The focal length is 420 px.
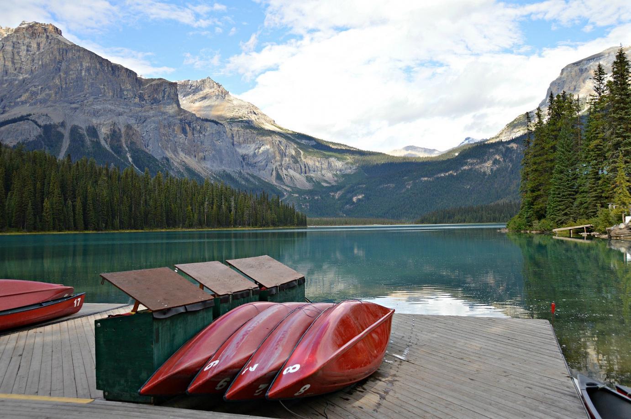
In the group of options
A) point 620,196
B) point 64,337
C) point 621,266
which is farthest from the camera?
point 620,196

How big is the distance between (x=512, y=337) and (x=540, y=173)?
6830 centimetres

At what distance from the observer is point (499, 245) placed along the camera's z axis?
50.4m

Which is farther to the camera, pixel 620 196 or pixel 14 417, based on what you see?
pixel 620 196

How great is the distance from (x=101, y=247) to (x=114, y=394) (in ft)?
188

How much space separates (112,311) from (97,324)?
7.64 m

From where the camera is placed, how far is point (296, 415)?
631cm

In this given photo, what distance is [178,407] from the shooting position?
665 cm

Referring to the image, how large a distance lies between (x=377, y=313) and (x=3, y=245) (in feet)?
239

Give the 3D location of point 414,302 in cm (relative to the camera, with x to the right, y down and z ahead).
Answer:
(464, 433, 1977)

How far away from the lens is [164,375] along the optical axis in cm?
652

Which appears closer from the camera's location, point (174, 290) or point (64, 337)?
point (174, 290)

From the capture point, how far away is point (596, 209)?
55719 millimetres

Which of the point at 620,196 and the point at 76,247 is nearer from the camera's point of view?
the point at 620,196

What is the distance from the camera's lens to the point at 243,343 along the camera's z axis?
23.3 ft

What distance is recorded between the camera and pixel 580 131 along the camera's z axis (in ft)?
211

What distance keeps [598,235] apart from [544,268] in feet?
97.8

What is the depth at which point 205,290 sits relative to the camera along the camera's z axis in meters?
12.5

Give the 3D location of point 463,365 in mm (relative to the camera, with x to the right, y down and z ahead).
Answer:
(2849, 3011, 8141)

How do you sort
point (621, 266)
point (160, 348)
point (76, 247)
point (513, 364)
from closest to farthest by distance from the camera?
point (160, 348), point (513, 364), point (621, 266), point (76, 247)

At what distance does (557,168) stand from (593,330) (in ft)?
179

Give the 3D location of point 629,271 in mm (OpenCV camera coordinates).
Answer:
(18639, 3714, 25141)

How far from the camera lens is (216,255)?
46281mm
